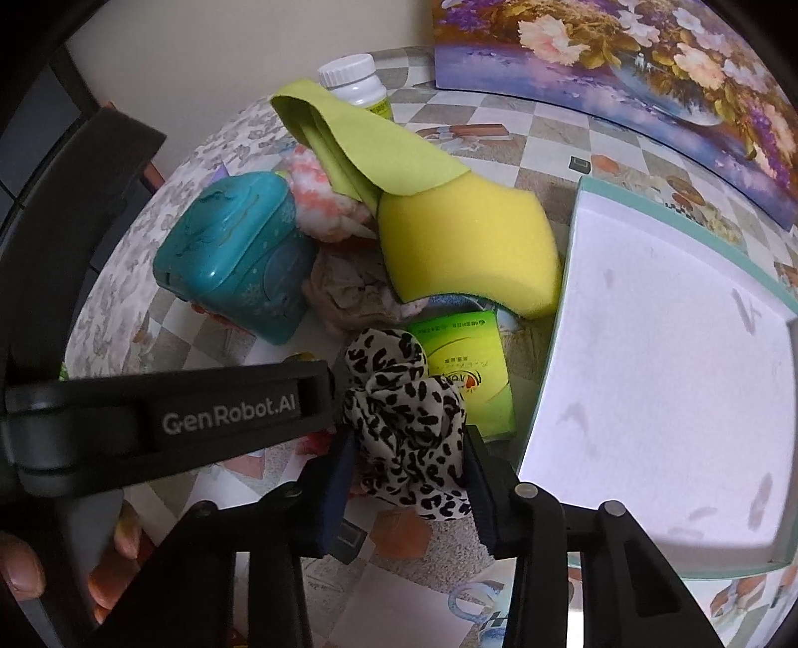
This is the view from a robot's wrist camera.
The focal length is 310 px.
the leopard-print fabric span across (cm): 4.2
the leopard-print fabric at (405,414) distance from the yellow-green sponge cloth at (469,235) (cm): 7.8
